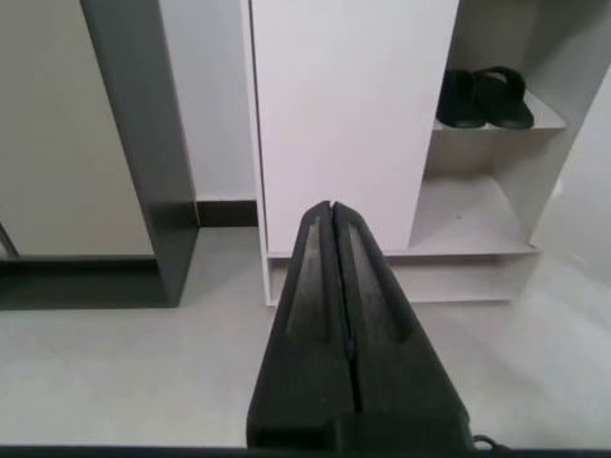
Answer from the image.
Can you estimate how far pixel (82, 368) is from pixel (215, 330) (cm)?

The distance is about 23 cm.

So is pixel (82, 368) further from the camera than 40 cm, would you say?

Yes

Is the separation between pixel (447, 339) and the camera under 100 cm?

Yes

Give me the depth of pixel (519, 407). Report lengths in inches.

Its depth is about 26 in.

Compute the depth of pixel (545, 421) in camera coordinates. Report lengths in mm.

Depth: 653 mm.

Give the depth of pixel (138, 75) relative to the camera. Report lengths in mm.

604 mm from the camera.

